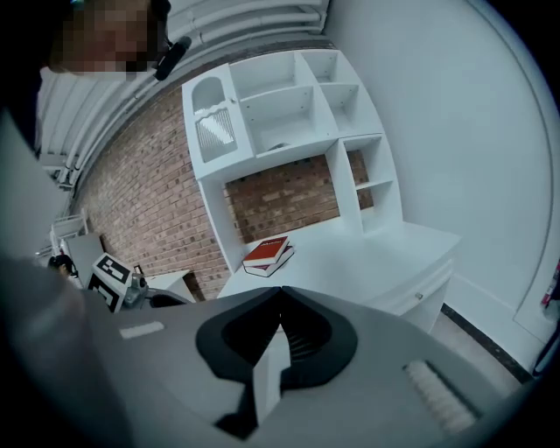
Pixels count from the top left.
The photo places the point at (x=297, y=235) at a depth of 85.1 centimeters.
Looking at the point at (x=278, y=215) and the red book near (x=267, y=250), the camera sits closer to the red book near (x=267, y=250).
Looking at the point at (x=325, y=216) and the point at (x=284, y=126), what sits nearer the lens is the point at (x=284, y=126).
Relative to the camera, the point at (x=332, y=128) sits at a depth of 54.7 centimeters.
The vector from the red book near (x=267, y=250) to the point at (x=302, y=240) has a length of 29.4 centimeters.
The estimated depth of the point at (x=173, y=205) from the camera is 88.6 centimeters.
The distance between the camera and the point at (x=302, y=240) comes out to 84.1 centimeters.
